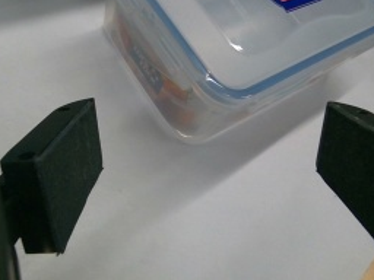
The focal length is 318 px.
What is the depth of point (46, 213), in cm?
7.3
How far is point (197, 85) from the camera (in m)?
0.148
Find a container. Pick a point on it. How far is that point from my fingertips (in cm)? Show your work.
Where the fingertips would meet: pixel (202, 114), depth ≈ 10.8 cm
Container: pixel (244, 26), depth ≈ 17.0 cm
Forward = object depth - fingertip depth = 17.0 - 10.8 = 6.2 cm
Right of the fingertips ≈ 2.5 cm
Down from the fingertips ≈ -5.0 cm
Total distance = √(forward² + right² + down²) = √(6.2² + 2.5² + (-5.0)²) = 8.3 cm
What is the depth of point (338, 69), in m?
0.297
